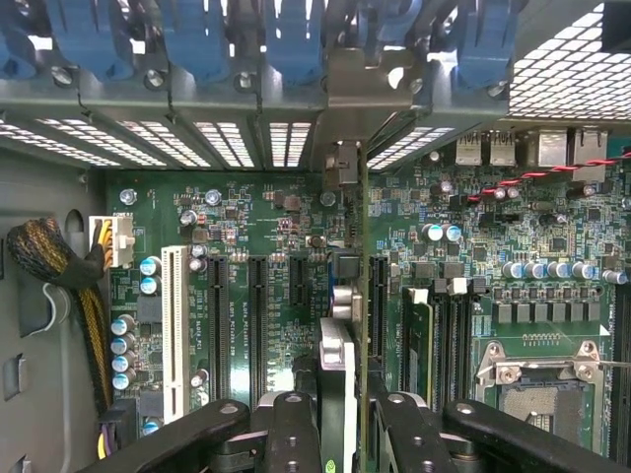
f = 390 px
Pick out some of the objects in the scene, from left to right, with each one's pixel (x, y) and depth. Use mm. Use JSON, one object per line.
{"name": "black braided power cable", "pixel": [38, 246], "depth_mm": 126}
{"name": "green computer motherboard", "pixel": [260, 297], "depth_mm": 199}

